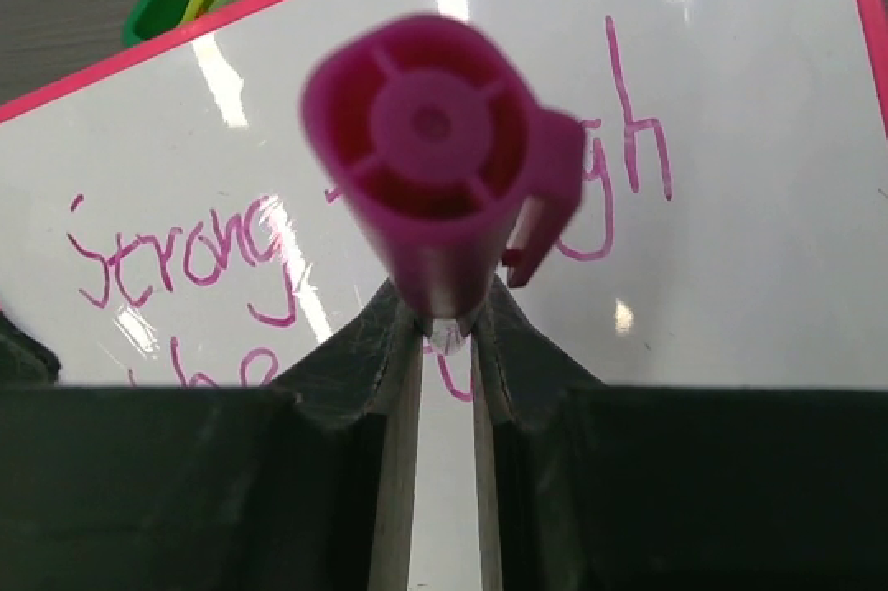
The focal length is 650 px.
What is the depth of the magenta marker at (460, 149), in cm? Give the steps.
Real span: about 2.1 cm
Endpoints: (354, 213), (538, 104)
Apparent span = sqrt((538 - 354)^2 + (213 - 104)^2) = 214 px
Distance from the camera = focal length * real span / apparent span = 650 * 2.1 / 214 = 6.4 cm
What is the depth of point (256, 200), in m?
0.244
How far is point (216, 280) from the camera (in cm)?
25.2
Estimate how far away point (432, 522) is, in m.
0.258
